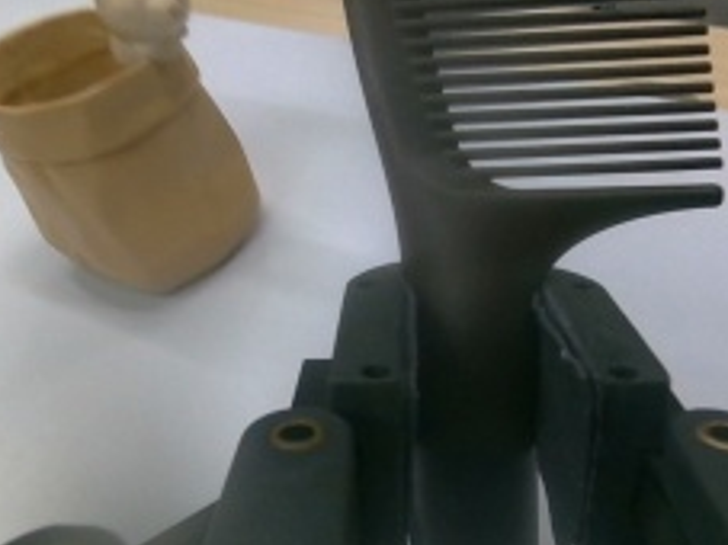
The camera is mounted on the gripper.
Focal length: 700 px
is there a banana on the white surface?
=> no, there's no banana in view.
Estimate depth: pixel (x=428, y=338). In cm, please.
=> 8.8 cm.
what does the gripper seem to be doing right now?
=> holding a dark comb
how far away is the cup near (x=120, y=171) from the comb near (x=562, y=56)
In cm, please.
=> 17.2 cm.
Which one's further back, the comb near (x=562, y=56) or the cup near (x=120, y=171)?
=> The cup.
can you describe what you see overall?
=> a dark gripper is holding a dark comb by its handle, with the teeth pointing to the right. behind it on a white surface sits a tan container shaped like a bag with a folded rim, with a small pale figure at its edge. a bit of light wood shows along the top.
Looking at this photo, what's the depth of pixel (x=65, y=286) (cm)?
=> 27.0 cm.
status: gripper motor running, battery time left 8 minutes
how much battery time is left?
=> there are 8 minutes of battery time left.
